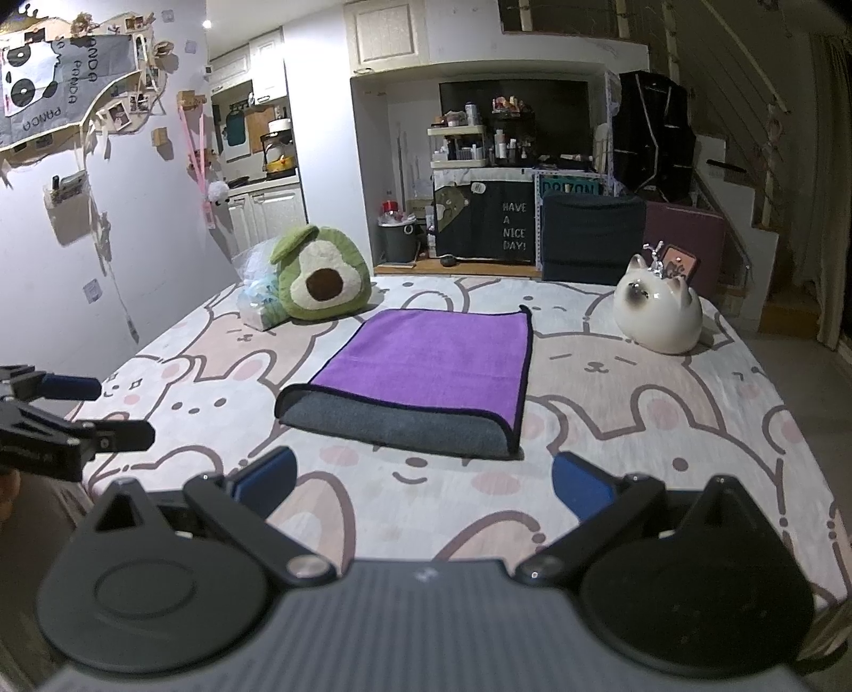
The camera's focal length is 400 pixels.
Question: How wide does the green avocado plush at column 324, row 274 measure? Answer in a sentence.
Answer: The estimated width of the green avocado plush at column 324, row 274 is 16.9 centimeters.

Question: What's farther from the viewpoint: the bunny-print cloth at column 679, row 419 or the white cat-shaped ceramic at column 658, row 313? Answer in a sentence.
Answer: Of the bunny-print cloth at column 679, row 419 and the white cat-shaped ceramic at column 658, row 313, the camera is farther from the white cat-shaped ceramic.

